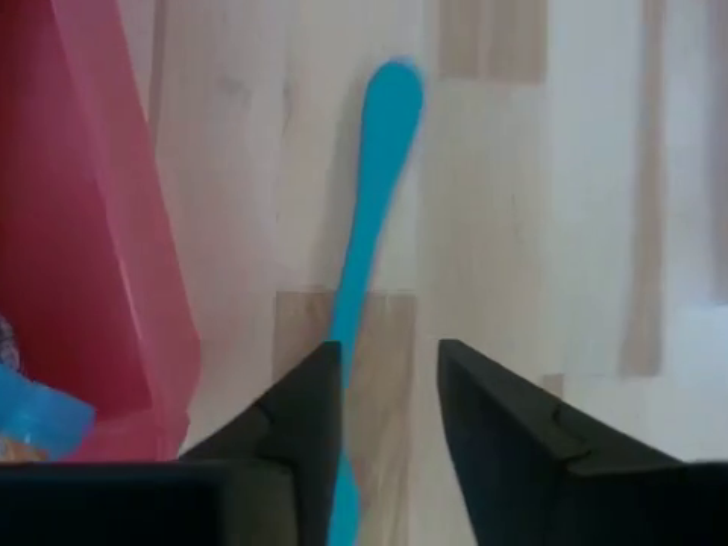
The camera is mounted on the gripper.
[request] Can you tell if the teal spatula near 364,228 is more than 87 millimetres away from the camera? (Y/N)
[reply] Y.
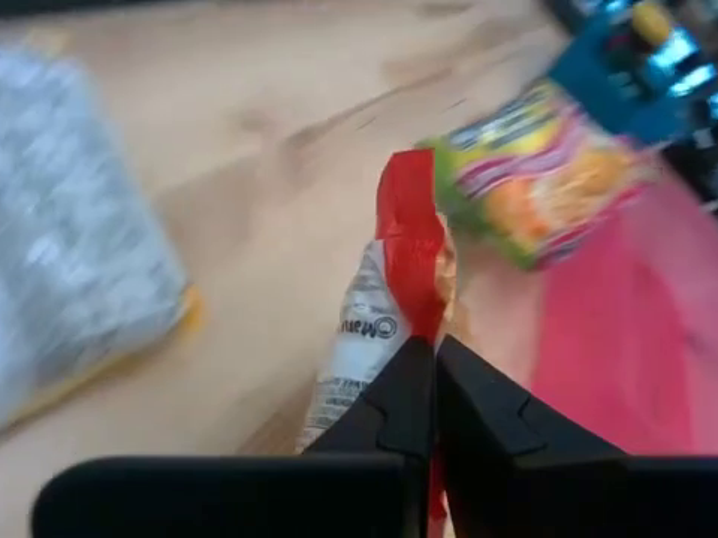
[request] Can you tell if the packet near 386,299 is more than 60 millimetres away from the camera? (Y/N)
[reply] Y.
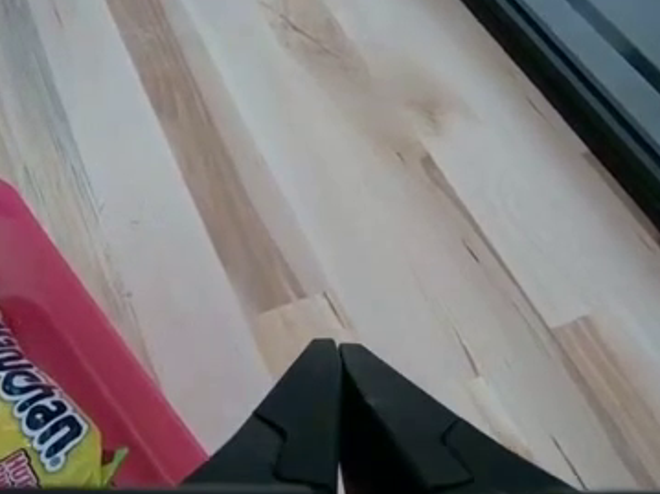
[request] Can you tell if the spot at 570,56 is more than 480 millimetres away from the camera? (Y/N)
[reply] N.
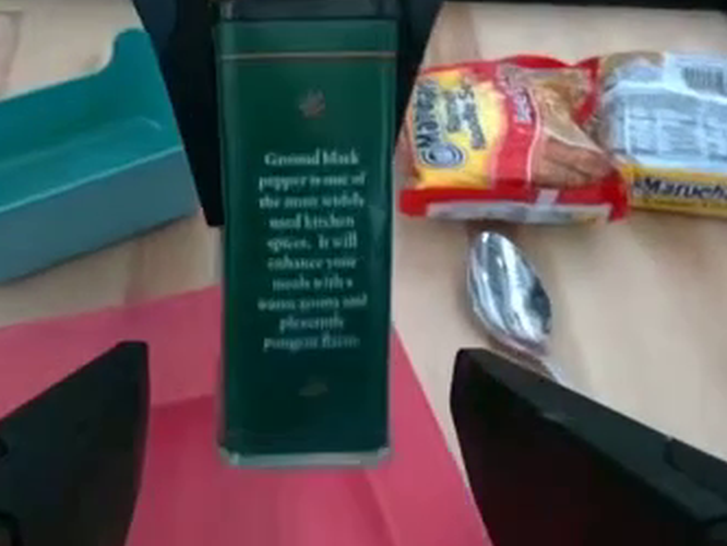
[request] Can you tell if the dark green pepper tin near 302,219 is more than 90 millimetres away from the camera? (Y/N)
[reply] Y.
